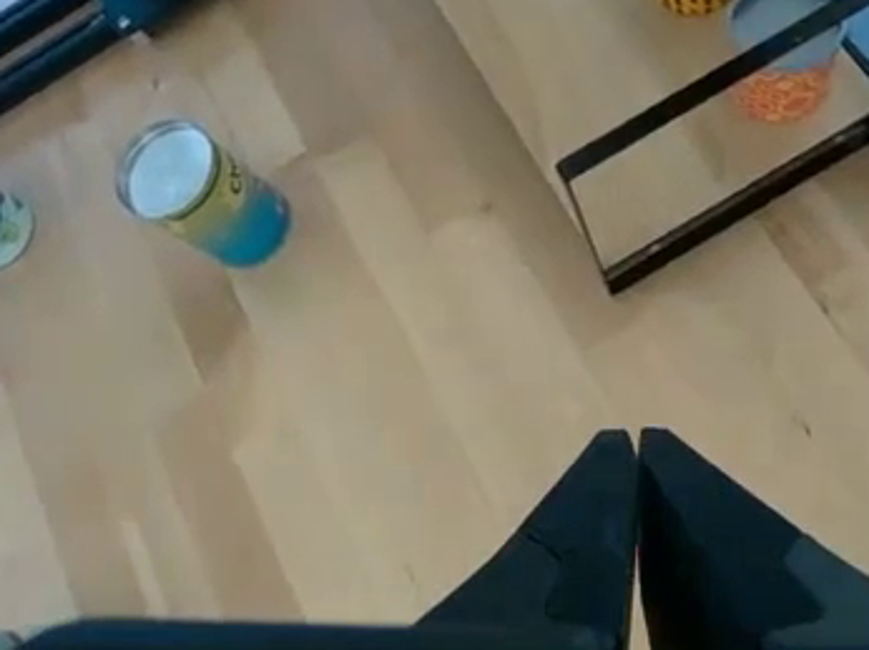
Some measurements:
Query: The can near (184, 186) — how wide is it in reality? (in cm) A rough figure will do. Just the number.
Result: 6
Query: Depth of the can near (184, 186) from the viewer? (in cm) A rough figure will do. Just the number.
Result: 50
